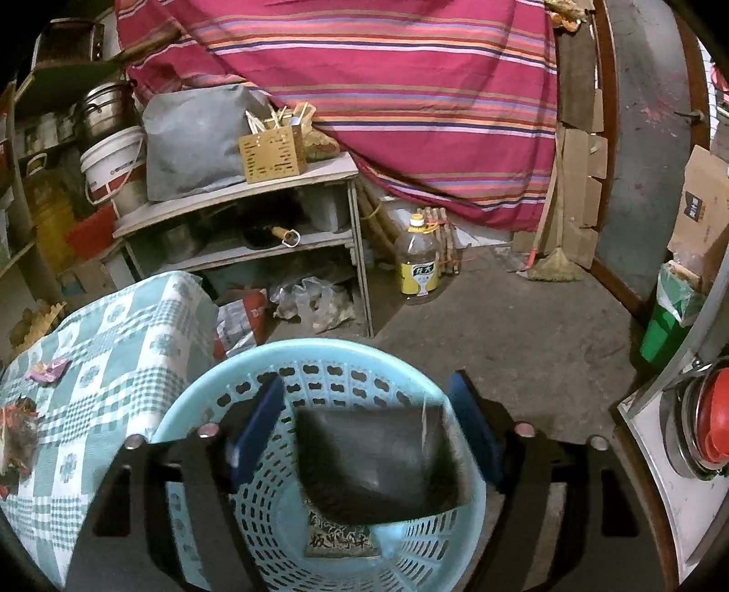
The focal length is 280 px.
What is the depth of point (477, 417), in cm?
8.3
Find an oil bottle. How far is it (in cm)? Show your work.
Location: (416, 247)
Edges: (396, 260), (437, 256)
Size in pixels = sqrt((437 - 396)^2 + (260 - 256)^2) = 41 px
True size ≈ 15.2 cm
Distance = focal length * true size / size in pixels = 280 * 15.2 / 41 = 103.8 cm
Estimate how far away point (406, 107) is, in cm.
82.9
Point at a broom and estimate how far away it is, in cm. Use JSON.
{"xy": [555, 268], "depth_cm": 110.2}
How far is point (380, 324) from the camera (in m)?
1.008
